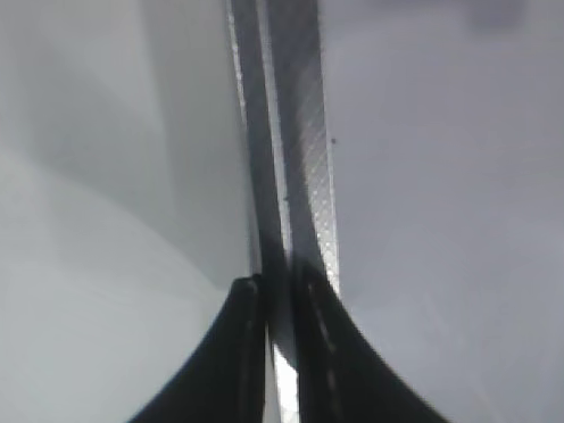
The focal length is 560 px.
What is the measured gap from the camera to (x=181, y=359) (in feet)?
0.492

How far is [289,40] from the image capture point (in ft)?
0.363

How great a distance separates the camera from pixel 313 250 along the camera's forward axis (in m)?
0.127

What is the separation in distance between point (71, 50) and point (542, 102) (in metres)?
0.100

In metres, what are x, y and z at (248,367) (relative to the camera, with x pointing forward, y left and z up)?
(0.086, 0.005, -0.024)

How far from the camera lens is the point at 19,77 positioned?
0.117 m

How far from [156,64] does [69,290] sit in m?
0.062

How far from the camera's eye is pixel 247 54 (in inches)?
4.36

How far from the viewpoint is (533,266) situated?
13.6 centimetres

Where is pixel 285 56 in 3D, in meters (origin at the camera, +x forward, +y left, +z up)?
(0.111, -0.001, 0.031)

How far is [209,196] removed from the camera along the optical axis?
12.8 cm

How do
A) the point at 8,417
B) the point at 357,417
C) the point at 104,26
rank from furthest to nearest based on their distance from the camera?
1. the point at 8,417
2. the point at 104,26
3. the point at 357,417

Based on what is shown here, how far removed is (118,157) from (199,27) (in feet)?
0.116

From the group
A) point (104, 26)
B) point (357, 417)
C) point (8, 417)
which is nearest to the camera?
point (357, 417)

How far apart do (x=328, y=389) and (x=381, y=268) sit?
57 mm

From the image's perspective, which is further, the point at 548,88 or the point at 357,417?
the point at 548,88

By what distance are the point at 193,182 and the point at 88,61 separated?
1.35 inches

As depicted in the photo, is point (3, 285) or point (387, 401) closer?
point (387, 401)

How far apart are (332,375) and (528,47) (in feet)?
0.257

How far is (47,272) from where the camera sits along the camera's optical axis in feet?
0.452

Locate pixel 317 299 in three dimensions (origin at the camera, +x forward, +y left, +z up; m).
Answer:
(0.105, -0.007, -0.016)

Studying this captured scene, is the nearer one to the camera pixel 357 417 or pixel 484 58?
pixel 357 417

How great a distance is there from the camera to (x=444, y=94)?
4.62 inches
